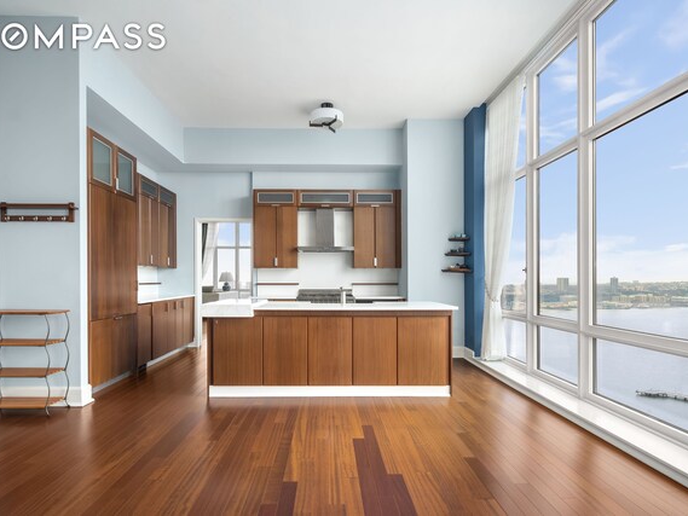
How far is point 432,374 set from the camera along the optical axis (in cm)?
412

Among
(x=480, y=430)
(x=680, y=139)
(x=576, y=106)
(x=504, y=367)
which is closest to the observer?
(x=680, y=139)

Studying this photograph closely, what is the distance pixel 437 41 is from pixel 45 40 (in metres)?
3.51

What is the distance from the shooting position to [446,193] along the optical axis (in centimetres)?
607

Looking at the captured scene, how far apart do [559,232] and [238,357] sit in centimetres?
331

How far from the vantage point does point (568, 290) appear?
12.8 feet

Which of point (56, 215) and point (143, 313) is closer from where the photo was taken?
point (56, 215)

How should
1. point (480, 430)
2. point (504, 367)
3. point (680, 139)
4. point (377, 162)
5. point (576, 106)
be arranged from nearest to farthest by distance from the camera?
point (680, 139) < point (480, 430) < point (576, 106) < point (504, 367) < point (377, 162)

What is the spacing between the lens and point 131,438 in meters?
3.02

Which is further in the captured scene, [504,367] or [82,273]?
[504,367]

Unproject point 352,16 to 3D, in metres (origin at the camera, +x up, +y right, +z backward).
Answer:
(2.09, 0.07, -3.68)

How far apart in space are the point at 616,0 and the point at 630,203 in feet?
5.14

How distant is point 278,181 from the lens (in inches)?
264

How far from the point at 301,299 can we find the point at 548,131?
4.00m

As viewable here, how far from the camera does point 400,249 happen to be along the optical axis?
6.49m

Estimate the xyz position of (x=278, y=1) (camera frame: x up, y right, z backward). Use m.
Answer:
(2.10, -0.54, -3.47)

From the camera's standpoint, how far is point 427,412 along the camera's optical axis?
363 cm

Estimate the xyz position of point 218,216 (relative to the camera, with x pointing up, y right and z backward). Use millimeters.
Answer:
(663, -2030, -6813)

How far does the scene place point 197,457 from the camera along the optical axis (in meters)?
2.69

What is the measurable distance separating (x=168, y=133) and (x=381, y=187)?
321 centimetres

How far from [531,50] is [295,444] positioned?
4.28m

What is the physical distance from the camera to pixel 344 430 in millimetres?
3167

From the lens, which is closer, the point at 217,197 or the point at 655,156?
the point at 655,156
